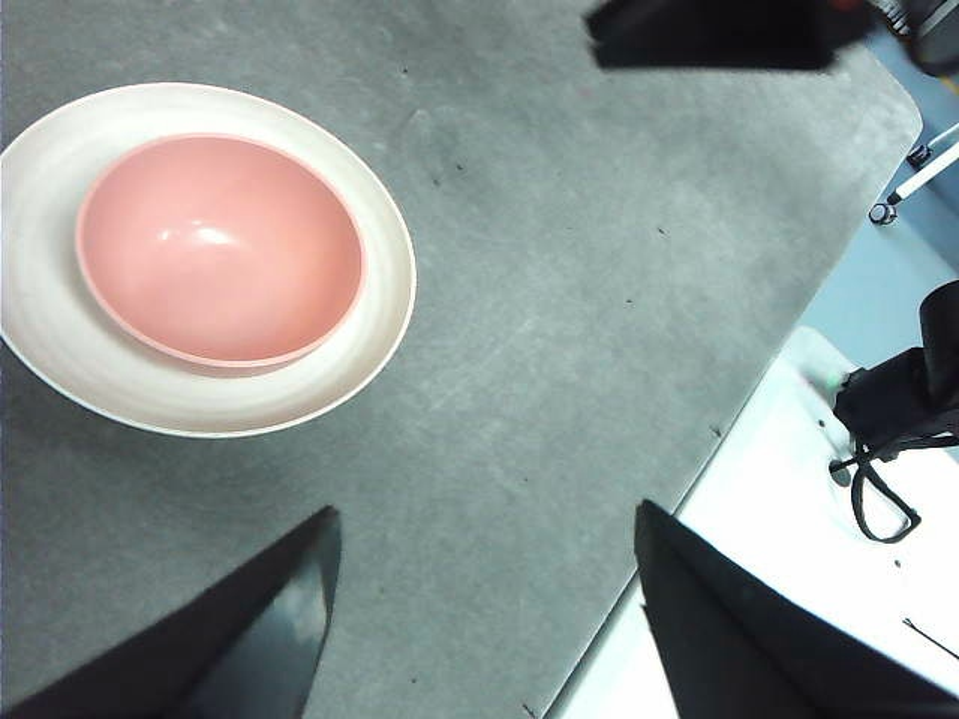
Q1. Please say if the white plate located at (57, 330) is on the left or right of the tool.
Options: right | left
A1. left

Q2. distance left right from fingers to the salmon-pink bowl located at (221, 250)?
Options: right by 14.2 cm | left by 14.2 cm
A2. left by 14.2 cm

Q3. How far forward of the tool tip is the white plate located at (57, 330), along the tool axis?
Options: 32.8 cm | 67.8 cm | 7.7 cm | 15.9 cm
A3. 15.9 cm

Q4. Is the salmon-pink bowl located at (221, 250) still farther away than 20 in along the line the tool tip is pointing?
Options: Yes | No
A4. No

